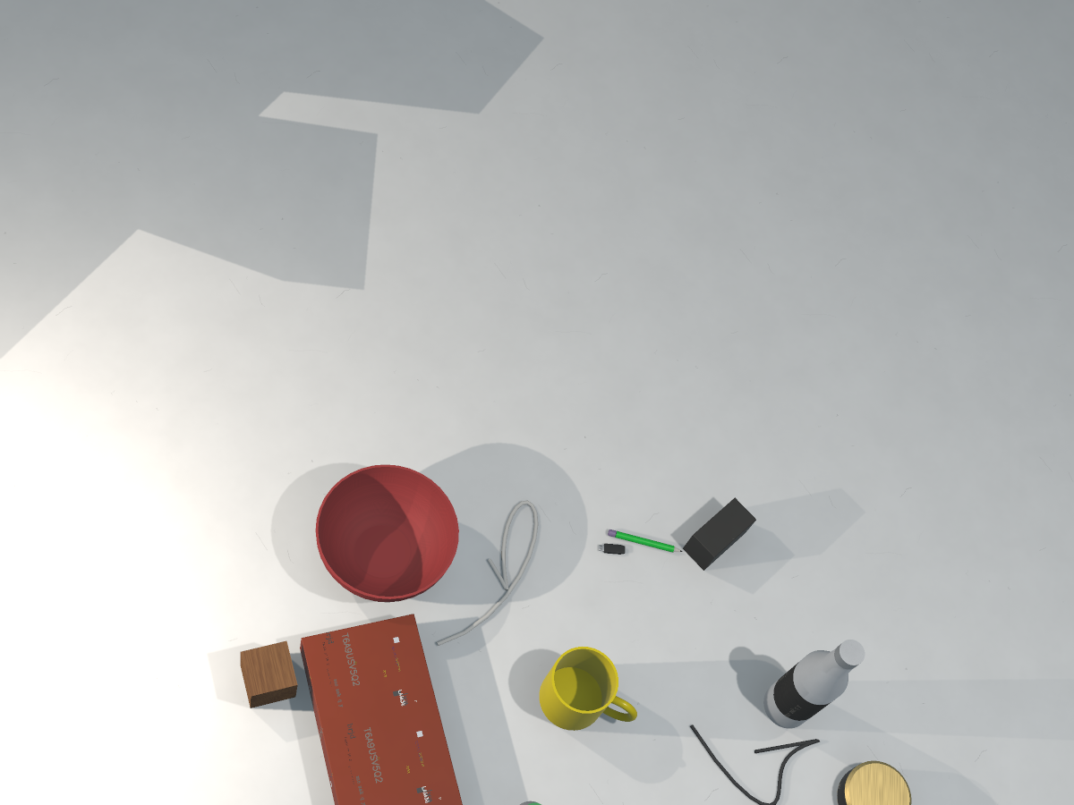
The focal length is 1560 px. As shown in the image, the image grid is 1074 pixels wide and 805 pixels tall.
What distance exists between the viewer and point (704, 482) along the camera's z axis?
81.42 inches

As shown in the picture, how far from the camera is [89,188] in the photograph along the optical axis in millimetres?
2094

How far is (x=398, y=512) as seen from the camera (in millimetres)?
1960

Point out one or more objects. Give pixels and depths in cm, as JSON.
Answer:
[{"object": "mug", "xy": [582, 690], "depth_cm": 191.1}]

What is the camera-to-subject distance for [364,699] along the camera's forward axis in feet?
5.964

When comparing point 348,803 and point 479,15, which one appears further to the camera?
point 479,15

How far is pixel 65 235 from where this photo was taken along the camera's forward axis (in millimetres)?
2057

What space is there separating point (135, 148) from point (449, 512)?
0.689 metres

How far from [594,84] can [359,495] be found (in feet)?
2.512

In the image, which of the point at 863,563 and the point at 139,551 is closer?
the point at 139,551

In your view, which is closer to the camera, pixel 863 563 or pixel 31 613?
pixel 31 613

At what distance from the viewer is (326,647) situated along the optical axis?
1.837 meters

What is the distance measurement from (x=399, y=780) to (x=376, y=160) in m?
0.878

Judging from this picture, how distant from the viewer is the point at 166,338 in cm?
201.9

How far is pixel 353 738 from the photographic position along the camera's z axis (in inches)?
70.72

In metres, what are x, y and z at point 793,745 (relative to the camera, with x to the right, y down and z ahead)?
(0.317, 0.425, 1.929)

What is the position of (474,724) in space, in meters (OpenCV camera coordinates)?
(-0.075, 0.387, 1.874)

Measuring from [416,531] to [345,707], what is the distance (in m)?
0.252
